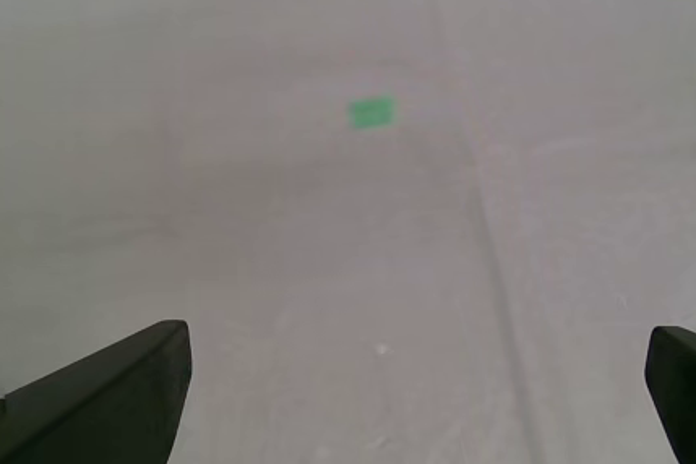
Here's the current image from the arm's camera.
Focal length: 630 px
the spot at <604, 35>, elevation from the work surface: 0 cm
